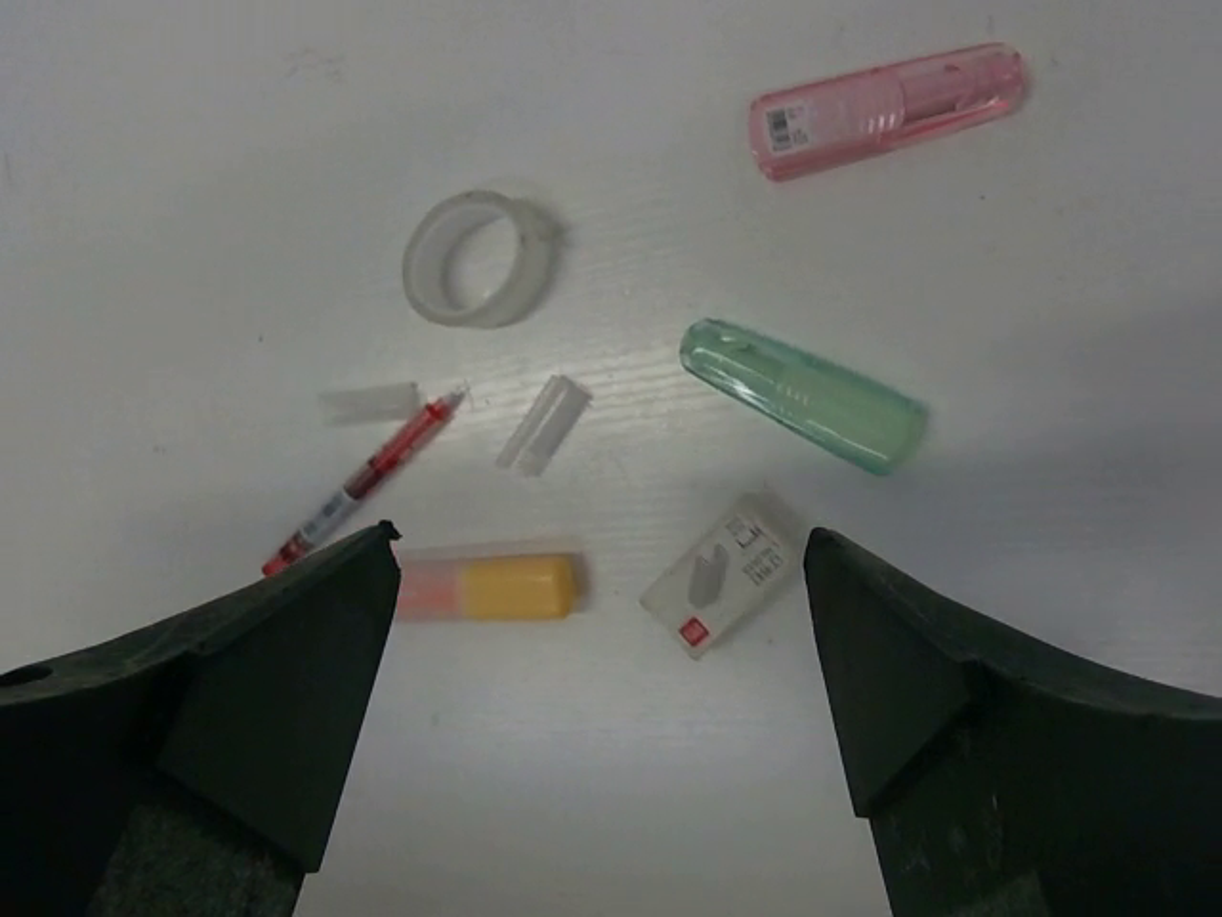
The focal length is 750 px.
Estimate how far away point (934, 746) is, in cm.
8.7
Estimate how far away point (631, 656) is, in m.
0.286
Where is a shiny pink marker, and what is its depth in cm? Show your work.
Position in the image: (867, 113)
Edges: (752, 143), (1024, 68)
Span in pixels = √((1024 - 752)² + (143 - 68)²) = 282 px
Actual span ≈ 8.4 cm
Depth = focal length · actual span / span in pixels = 750 · 8.4 / 282 = 22.3 cm
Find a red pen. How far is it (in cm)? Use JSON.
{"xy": [422, 428], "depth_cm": 29.9}
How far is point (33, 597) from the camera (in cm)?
37.0
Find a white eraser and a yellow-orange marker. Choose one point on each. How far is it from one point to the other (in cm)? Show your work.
White eraser: pixel (749, 554), depth ≈ 25.6 cm
Yellow-orange marker: pixel (531, 587), depth ≈ 27.8 cm
Difference in the image plane ≈ 7.9 cm
Depth difference = 27.8 - 25.6 = 2.2 cm
Straight-line distance = √(difference in the image plane² + depth difference²) = √(7.9² + 2.2²) = 8.2 cm
